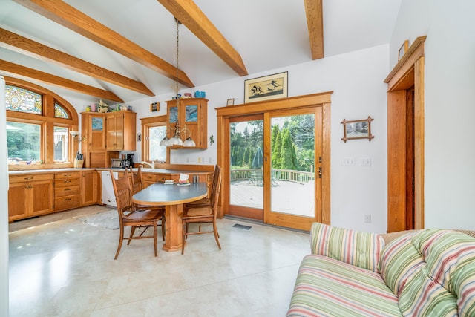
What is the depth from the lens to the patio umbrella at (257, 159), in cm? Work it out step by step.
Edges: (258, 147), (256, 168)
True size across the view ≈ 38.9 cm
Size in the image = √((258 − 256)² + (168 − 147)²) = 21 px
Focal length ≈ 190 px
Depth = focal length × true size ÷ size in the image = 190 × 38.9 ÷ 21 = 352.0 cm
